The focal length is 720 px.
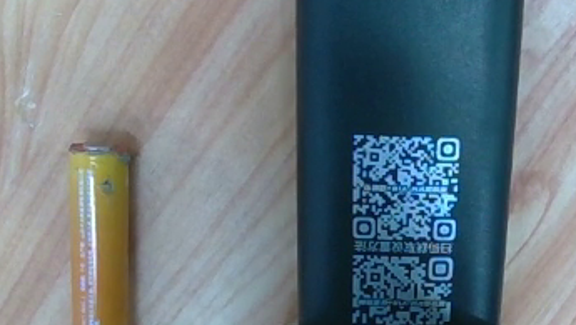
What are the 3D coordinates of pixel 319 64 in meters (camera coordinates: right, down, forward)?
(0.006, -0.017, 0.129)

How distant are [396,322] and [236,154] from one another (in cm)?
4.5

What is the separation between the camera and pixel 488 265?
0.425 feet

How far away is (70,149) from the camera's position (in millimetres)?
141

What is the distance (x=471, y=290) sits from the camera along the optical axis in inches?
5.11

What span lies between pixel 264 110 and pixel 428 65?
0.112 feet

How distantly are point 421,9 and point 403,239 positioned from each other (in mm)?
40

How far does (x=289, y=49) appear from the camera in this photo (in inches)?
5.57

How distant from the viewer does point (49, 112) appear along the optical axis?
0.487 ft

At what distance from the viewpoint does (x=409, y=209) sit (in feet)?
0.423

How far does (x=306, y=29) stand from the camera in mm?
129

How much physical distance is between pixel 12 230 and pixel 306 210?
6.1 cm

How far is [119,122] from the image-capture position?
0.147 meters

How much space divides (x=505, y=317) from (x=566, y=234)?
2.2 cm

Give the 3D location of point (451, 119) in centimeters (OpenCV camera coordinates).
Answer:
(2.9, -0.8, 12.6)

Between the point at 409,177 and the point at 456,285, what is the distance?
0.022 metres

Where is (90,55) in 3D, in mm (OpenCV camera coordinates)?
(-36, -19, 146)

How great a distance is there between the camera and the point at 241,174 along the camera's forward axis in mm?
146
